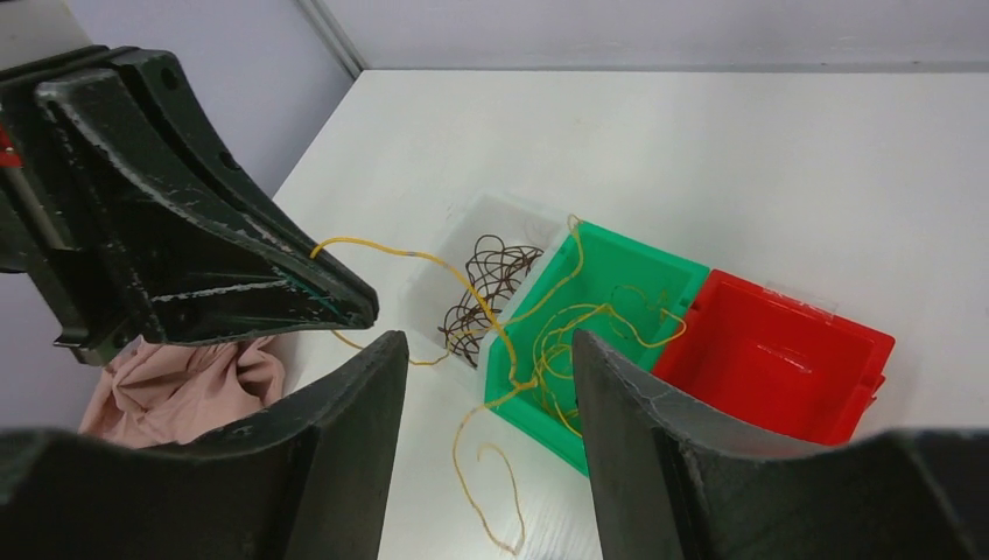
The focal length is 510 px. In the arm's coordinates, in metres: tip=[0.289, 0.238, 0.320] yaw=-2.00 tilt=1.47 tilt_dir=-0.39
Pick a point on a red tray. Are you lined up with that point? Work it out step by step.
Red tray: pixel (771, 358)
Where the gripper would land if lowered straight down: (637, 504)
Offset right in the image ≈ 0.122 m
Offset up in the image ≈ 0.100 m
Image right, in the arm's axes = (cos(yaw), sin(yaw)) = (cos(-2.00), sin(-2.00)) = (-0.416, -0.909)
Image up, in the arm's axes = (-sin(yaw), cos(yaw)) = (0.909, -0.416)
Move = offset right × image right + offset up × image up = 0.122 × (-0.416, -0.909) + 0.100 × (0.909, -0.416) = (0.040, -0.152) m
Target = tip + move = (0.289, 0.238) + (0.040, -0.152) = (0.329, 0.086) m
Length of the move = √(0.040² + (-0.152)²) = 0.157 m
Lined up (within 0.02 m)? 0.157 ≥ 0.02, so no
